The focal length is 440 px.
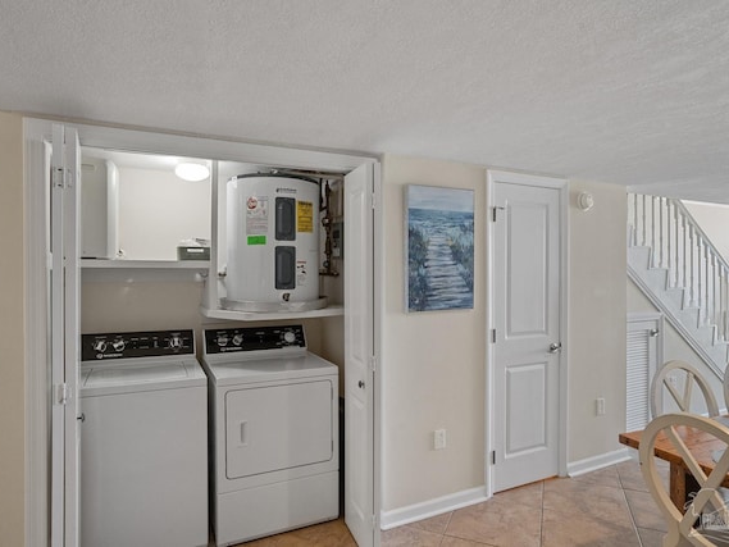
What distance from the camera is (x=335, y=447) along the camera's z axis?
262 centimetres

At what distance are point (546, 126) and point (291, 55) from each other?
1.25 metres

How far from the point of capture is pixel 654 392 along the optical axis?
90.6 inches

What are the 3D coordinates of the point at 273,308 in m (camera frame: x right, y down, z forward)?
(-0.55, 0.21, 2.69)

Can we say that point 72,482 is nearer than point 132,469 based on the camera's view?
Yes

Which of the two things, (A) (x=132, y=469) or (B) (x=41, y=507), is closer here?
(B) (x=41, y=507)

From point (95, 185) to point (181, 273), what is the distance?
0.68 m

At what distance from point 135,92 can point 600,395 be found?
3.40m

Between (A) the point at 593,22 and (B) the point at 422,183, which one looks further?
(B) the point at 422,183

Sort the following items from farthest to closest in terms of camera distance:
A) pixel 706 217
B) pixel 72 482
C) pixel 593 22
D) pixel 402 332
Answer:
pixel 706 217 > pixel 402 332 > pixel 72 482 > pixel 593 22

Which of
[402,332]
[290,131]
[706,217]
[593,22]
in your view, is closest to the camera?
[593,22]

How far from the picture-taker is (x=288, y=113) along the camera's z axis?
73.8 inches

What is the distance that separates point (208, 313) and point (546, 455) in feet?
8.05

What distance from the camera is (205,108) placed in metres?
1.82

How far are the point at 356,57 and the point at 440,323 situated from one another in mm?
1692

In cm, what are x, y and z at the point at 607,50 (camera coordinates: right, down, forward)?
(72, -66, 130)

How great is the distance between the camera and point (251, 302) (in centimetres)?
270

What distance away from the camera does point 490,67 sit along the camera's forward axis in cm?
142

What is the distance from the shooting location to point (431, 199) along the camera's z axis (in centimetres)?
259

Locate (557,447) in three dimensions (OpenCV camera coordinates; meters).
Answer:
(1.36, 1.22, 3.10)

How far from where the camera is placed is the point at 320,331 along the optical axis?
3.26 m

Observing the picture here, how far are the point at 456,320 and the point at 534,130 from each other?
1.18 meters

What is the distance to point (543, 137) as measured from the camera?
7.22ft
